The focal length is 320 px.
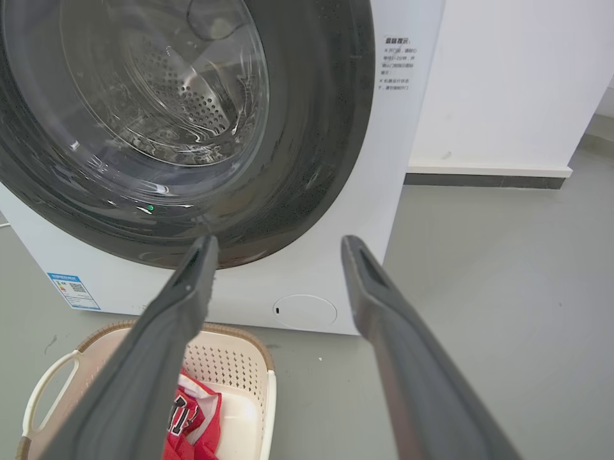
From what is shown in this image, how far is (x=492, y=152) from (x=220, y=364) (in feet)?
3.17

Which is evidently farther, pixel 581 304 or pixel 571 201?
pixel 571 201

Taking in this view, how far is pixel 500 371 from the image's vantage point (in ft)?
1.94

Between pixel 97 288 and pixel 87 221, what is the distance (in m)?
0.22

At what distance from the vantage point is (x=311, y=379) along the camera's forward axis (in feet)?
1.88

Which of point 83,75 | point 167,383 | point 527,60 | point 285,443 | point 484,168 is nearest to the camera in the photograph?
point 167,383

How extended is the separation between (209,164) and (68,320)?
1.774 feet

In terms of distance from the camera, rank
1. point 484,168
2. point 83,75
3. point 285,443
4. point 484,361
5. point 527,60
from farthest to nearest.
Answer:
point 484,168
point 527,60
point 484,361
point 285,443
point 83,75

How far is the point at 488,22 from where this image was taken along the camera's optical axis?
77.6cm

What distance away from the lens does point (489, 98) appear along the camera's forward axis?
894 mm

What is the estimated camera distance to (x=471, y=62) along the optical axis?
0.84 metres

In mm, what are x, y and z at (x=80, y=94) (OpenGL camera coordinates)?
(-295, 178, -375)

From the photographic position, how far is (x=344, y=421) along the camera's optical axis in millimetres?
519

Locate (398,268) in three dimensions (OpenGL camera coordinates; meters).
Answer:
(0.217, -0.090, -0.787)

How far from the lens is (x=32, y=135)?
0.36m

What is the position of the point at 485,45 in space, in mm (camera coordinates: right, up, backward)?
(439, 458, -811)

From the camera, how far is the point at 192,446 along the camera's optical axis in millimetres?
444

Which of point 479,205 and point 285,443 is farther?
point 479,205

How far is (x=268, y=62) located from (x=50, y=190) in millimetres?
347

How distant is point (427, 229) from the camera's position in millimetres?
903

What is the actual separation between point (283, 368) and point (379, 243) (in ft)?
1.02

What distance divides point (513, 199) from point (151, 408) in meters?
1.16

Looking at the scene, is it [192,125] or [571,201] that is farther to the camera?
[571,201]
